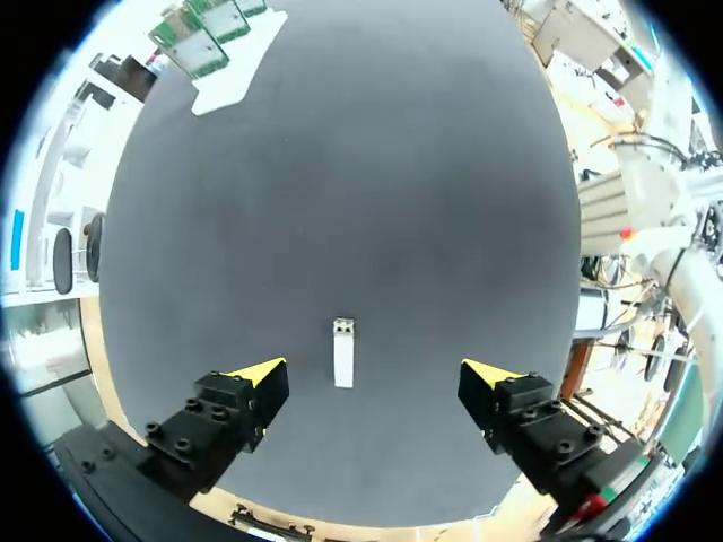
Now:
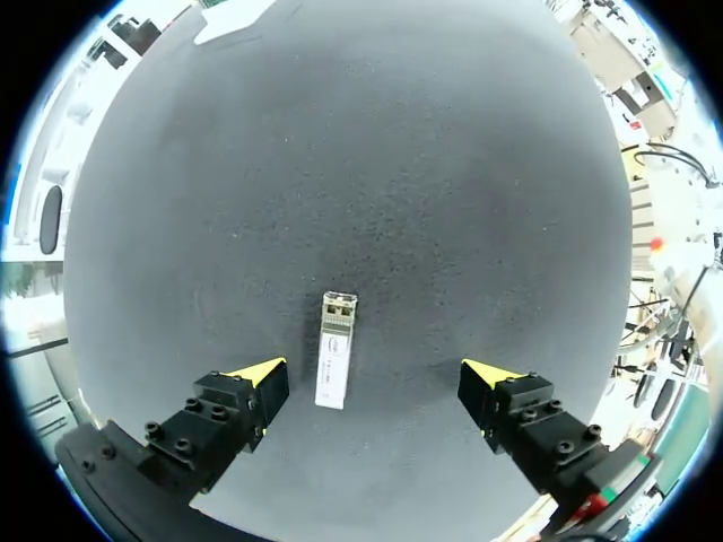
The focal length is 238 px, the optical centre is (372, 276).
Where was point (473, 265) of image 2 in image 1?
[422, 296]
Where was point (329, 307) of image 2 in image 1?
[338, 329]
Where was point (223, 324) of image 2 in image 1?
[273, 345]
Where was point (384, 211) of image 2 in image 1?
[364, 270]
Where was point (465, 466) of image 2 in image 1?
[442, 429]
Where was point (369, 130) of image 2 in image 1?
[349, 214]
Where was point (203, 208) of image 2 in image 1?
[248, 273]
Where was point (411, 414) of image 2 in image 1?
[395, 390]
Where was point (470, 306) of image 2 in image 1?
[422, 321]
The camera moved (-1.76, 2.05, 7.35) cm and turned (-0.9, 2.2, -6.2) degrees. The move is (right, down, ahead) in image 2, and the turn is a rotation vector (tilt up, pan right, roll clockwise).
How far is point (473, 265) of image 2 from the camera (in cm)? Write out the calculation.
Same point in image 1: (422, 296)
Lens distortion: too large to triangulate
Depth ≈ 10.3 cm
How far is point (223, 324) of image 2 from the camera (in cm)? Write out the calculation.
Same point in image 1: (273, 345)
Lens distortion: too large to triangulate
Depth ≈ 10.3 cm
